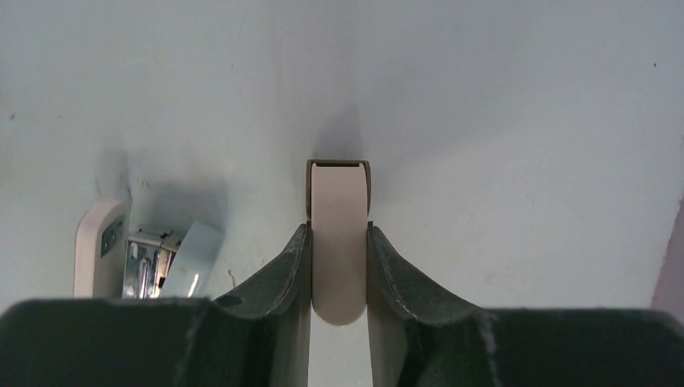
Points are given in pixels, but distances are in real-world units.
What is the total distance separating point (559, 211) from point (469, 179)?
56 mm

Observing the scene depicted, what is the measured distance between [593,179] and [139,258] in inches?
8.77

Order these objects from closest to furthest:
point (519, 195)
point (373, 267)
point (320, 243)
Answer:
point (373, 267) < point (320, 243) < point (519, 195)

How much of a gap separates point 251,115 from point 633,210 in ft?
0.680

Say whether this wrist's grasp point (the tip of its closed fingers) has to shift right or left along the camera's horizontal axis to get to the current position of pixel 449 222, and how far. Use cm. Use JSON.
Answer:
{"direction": "right", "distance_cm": 5.6}

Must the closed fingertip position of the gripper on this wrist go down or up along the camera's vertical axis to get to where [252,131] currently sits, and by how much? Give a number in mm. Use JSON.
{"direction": "up", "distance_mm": 45}

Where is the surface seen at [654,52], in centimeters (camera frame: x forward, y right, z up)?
(15.9, 14.3, 6.5)

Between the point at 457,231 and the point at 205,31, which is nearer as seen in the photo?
the point at 205,31

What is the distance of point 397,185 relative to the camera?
17.2 centimetres

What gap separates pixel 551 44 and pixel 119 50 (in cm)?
18.5

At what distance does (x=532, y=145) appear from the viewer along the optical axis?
0.557ft

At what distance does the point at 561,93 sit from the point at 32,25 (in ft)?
0.744

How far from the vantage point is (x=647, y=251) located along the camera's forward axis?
199 millimetres

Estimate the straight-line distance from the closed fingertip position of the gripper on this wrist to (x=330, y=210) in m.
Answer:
0.019

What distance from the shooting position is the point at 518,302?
204 millimetres

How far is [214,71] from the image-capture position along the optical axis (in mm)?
146

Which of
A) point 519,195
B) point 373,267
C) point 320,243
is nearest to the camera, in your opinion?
point 373,267

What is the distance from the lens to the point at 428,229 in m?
0.182

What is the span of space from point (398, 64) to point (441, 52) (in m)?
0.020

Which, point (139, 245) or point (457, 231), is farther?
point (457, 231)

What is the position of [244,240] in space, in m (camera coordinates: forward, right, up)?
(0.175, -0.051, -0.024)

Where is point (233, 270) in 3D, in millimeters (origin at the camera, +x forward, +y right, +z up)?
(181, -58, -40)

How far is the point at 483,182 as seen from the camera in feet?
0.574

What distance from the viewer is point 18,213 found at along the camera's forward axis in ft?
0.528

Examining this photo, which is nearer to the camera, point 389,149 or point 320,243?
point 320,243

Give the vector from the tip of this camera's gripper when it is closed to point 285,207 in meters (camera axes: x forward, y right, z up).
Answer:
(0.021, -0.027, 0.010)

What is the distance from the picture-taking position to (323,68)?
0.491ft
